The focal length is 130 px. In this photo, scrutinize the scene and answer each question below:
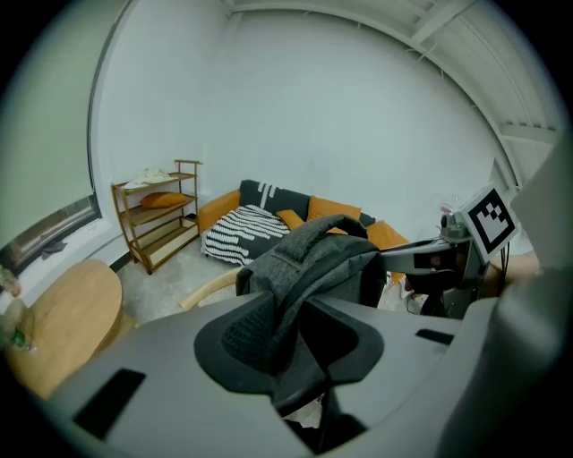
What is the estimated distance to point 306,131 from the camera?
4.207 feet

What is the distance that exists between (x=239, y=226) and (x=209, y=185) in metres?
0.952

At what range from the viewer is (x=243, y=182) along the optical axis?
151.1 cm

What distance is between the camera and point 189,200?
1.194 meters

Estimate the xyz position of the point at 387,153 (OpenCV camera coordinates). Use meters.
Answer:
(1.153, -0.875, 1.266)

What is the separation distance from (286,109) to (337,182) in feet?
3.282

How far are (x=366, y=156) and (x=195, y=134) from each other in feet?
6.839

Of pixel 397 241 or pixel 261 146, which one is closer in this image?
pixel 397 241

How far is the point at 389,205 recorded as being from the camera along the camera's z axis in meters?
1.501

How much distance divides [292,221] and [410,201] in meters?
1.621

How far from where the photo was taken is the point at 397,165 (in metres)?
1.296

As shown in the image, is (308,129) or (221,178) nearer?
(308,129)

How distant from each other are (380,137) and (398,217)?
41.85 inches

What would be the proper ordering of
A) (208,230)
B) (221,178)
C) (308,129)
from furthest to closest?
(221,178)
(308,129)
(208,230)

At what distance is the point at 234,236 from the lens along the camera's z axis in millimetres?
1044

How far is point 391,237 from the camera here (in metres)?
1.127

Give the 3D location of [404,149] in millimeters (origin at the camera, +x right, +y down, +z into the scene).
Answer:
(1394, -946, 1206)

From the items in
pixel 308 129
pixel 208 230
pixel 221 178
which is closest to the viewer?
pixel 208 230

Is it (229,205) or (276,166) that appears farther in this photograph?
(276,166)

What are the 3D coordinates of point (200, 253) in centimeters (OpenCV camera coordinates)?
(-96.8, 28.5, 133.2)

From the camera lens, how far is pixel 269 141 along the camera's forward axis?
1362 mm

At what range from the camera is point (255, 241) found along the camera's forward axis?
1054 mm

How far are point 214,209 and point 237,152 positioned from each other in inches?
32.44
